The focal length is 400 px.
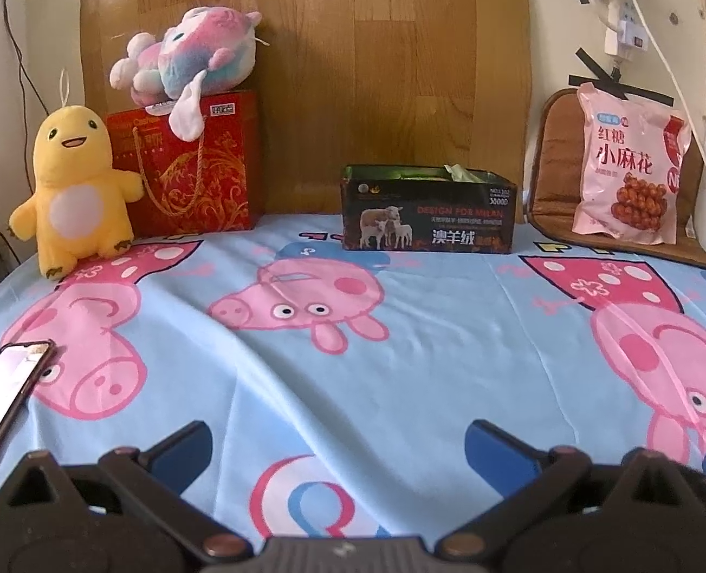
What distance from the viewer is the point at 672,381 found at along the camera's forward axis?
9.82 inches

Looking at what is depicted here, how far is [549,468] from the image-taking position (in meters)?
0.078

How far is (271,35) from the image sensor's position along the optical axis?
0.532 m

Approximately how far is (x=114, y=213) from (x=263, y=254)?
226 millimetres

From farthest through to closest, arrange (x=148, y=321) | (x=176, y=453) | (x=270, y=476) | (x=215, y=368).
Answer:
(x=148, y=321)
(x=215, y=368)
(x=270, y=476)
(x=176, y=453)

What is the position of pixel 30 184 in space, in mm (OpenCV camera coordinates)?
(-649, -231, 608)

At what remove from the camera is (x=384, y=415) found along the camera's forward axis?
24.0 cm

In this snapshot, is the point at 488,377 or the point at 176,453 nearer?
the point at 176,453

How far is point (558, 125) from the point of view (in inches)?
21.92

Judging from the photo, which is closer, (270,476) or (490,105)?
(270,476)

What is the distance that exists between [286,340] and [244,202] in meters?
0.304

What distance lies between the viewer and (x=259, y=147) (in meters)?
0.587

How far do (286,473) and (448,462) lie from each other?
0.091 metres

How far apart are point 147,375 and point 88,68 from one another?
2.095 ft

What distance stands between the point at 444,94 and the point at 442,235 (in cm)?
25.5

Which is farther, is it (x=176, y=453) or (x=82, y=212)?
(x=82, y=212)

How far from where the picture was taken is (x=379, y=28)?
51.3cm

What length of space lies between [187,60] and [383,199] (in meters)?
0.308

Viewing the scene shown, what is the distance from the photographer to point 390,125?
0.591 m

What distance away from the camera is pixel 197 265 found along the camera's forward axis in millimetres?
438

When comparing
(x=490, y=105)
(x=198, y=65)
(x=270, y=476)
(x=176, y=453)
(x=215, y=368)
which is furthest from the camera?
(x=490, y=105)

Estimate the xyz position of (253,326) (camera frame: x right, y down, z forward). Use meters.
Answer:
(-0.082, 0.032, 0.326)

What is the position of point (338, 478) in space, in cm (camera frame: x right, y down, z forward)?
(-0.7, 9.8, 19.0)
